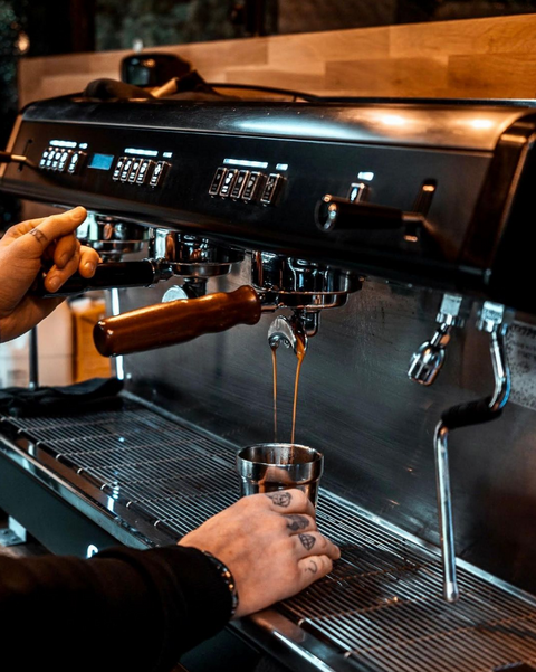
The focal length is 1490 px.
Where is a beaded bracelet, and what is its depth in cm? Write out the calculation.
Pixel: (226, 579)
Opposite edges: (207, 550), (236, 612)
Span in pixels = sqrt((236 - 207)**2 + (612 - 550)**2) = 68 px
Physical span ~ 4.9 cm
Depth = focal length * physical span / span in pixels = 1490 * 4.9 / 68 = 107.4 cm
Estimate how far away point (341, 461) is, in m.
1.336
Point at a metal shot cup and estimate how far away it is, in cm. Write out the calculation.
Pixel: (279, 469)
Opposite edges: (237, 466), (323, 470)
Span in pixels = sqrt((323 - 237)**2 + (470 - 466)**2) = 86 px
Physical span ~ 6.9 cm
Depth = focal length * physical span / span in pixels = 1490 * 6.9 / 86 = 119.5 cm
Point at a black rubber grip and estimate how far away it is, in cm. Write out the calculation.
Pixel: (103, 278)
Opposite edges: (32, 291), (153, 270)
Span in pixels = sqrt((153 - 32)**2 + (291 - 270)**2) = 123 px
Physical span ~ 10.0 cm
Depth = focal length * physical span / span in pixels = 1490 * 10.0 / 123 = 121.1 cm
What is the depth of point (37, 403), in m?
1.617
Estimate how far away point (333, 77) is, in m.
1.535
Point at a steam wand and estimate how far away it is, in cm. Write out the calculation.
Pixel: (463, 419)
Opposite edges: (446, 598), (499, 305)
Span in pixels = sqrt((499 - 446)**2 + (598 - 305)**2) = 298 px
Physical span ~ 20.7 cm
Depth = focal length * physical span / span in pixels = 1490 * 20.7 / 298 = 103.5 cm
